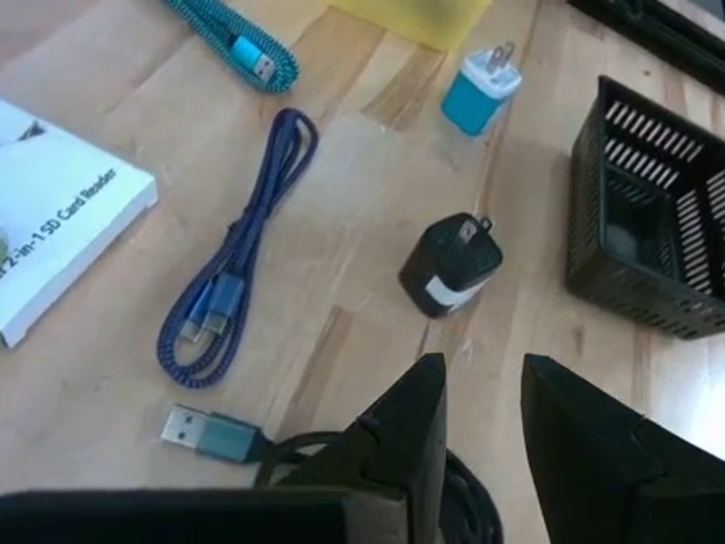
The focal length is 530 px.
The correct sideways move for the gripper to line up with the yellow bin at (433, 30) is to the left.
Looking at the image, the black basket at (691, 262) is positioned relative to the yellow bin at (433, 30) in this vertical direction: down.
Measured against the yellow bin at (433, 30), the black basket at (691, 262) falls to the right in the image.
